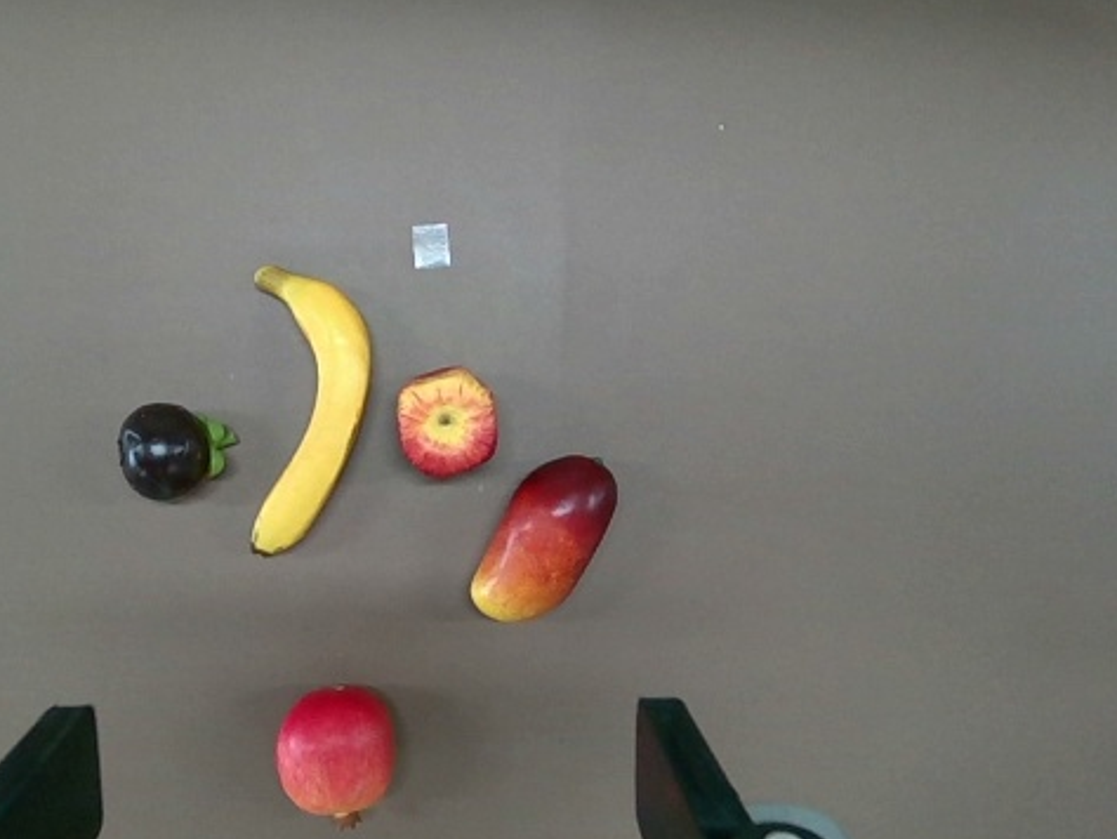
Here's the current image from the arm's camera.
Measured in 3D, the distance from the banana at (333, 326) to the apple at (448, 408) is 4 in.
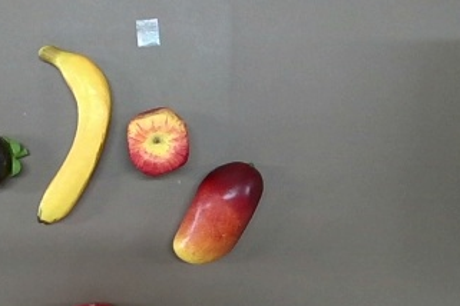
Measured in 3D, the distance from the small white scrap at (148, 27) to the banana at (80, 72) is 4 in.
